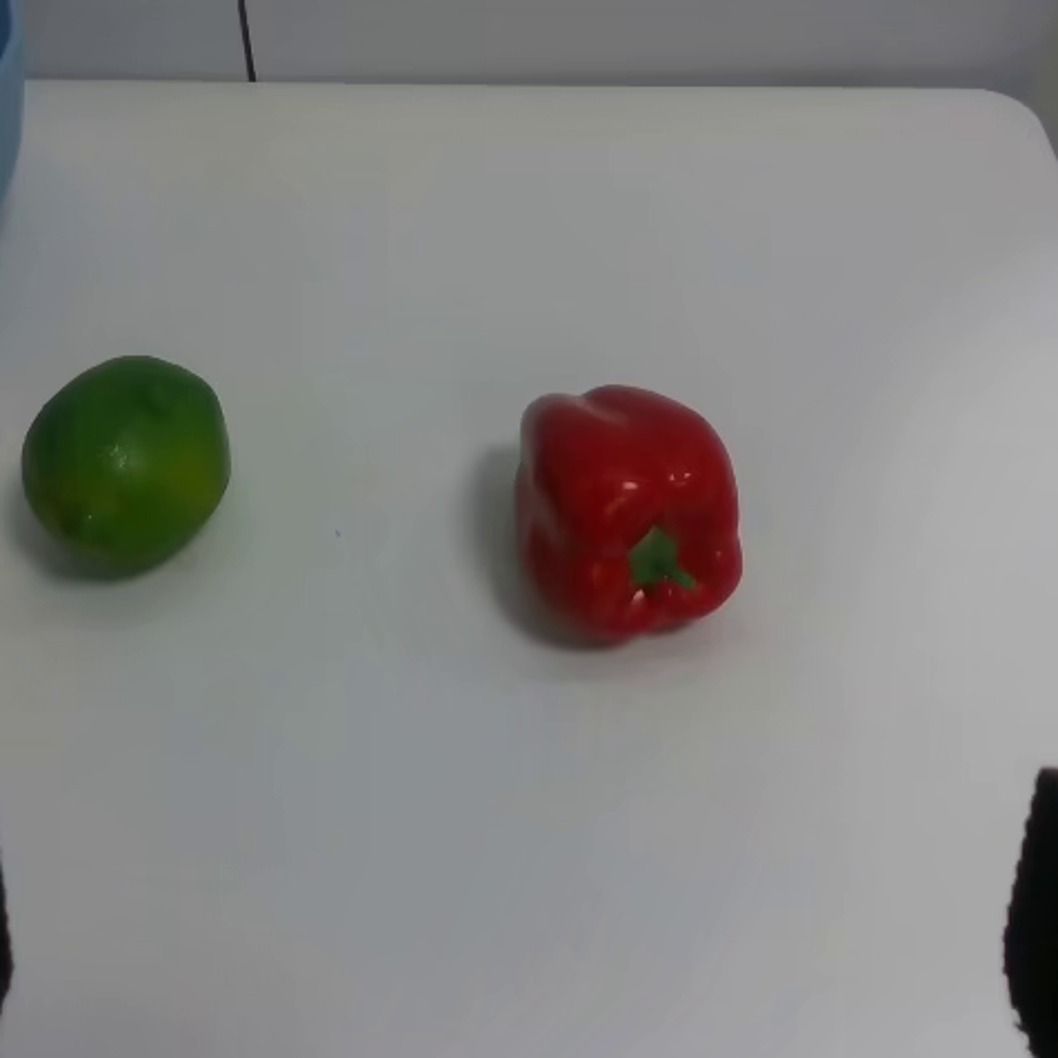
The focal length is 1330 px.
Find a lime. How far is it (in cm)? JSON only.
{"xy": [123, 461], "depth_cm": 44.1}
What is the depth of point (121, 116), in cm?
66.8
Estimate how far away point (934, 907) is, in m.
0.403
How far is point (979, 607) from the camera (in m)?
0.474
